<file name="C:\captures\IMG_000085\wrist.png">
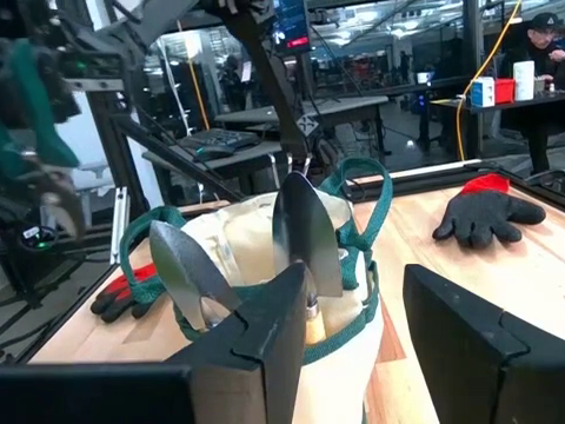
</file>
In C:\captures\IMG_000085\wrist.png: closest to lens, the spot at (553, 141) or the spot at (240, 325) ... spot at (240, 325)
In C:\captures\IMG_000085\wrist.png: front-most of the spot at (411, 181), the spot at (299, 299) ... spot at (299, 299)
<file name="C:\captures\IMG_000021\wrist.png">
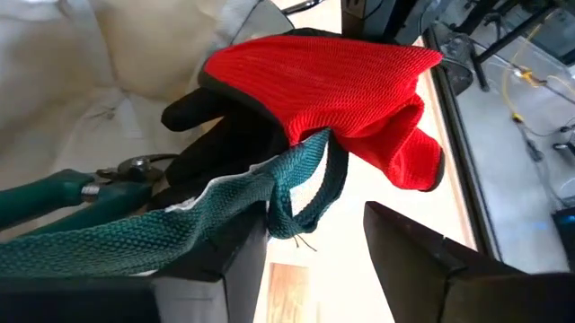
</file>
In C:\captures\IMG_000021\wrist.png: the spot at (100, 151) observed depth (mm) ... 209
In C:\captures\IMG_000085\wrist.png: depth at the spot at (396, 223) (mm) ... 645
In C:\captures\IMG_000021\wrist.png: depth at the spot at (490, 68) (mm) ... 3056
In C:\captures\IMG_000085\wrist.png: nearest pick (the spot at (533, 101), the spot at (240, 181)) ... spot at (240, 181)
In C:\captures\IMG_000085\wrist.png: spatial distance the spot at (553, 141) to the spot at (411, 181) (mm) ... 3279
